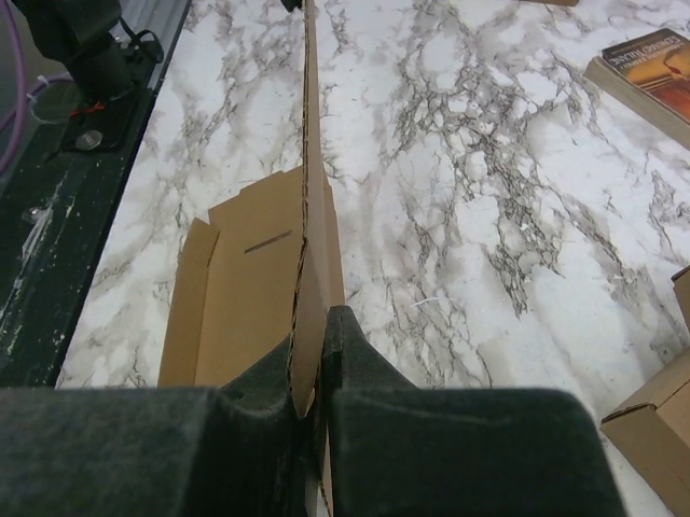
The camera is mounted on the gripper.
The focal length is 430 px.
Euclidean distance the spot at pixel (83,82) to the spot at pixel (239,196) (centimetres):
25.7
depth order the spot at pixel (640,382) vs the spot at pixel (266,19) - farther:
spot at pixel (266,19)
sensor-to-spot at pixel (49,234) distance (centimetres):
41.7
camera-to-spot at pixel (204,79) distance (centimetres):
52.9
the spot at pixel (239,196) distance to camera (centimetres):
40.4
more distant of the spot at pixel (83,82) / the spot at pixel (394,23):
spot at pixel (394,23)
